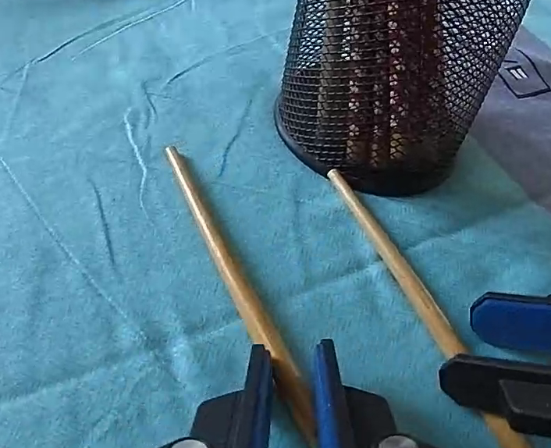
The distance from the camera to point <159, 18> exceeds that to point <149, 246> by 0.087 m.
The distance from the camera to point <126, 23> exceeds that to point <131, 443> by 0.121 m.
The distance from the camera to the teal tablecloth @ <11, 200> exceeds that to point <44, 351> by 0.031 m.
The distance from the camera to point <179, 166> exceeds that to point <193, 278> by 0.027 m.
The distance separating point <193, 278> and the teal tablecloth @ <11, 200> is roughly 0.074 m.
